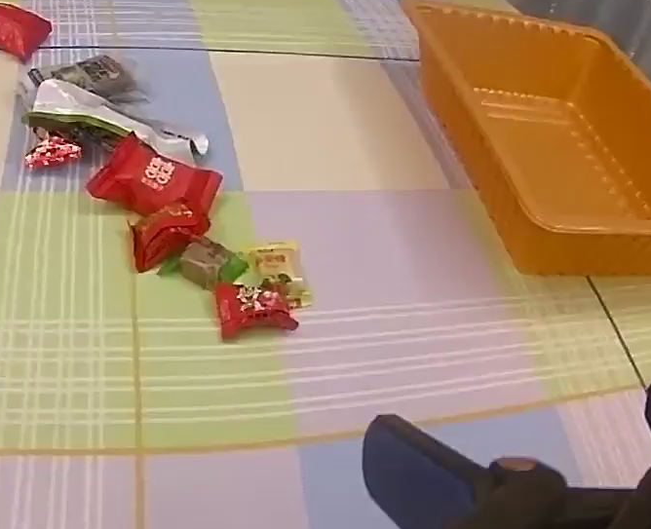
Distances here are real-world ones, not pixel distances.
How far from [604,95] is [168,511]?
20.03 inches

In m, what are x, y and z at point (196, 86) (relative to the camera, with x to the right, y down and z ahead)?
(-0.092, -0.131, 0.517)

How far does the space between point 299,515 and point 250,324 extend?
104mm

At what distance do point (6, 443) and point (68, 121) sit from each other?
20.3 cm

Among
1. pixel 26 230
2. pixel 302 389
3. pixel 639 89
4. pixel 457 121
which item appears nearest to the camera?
pixel 302 389

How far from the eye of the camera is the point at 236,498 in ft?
0.980

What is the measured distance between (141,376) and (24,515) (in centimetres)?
8.9

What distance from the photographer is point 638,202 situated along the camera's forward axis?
54.5cm

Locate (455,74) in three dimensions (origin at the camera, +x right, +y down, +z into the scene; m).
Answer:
(0.093, -0.126, 0.480)

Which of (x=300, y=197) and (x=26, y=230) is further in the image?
(x=300, y=197)

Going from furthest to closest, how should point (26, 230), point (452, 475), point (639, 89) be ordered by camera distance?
point (639, 89) > point (26, 230) > point (452, 475)

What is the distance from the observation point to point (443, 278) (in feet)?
1.407

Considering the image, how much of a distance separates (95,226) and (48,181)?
48 mm

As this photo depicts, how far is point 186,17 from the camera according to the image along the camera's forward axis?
591 mm

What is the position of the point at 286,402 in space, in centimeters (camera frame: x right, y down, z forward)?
(-1.7, 6.5, 34.0)

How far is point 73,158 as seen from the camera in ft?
1.350

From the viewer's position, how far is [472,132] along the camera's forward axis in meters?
0.477

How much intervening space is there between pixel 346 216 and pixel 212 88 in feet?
0.503

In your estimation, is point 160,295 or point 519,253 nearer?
point 160,295

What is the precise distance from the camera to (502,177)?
17.20 inches

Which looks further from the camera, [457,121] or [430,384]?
[457,121]

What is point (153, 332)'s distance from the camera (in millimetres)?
349

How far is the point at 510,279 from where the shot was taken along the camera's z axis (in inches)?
17.41
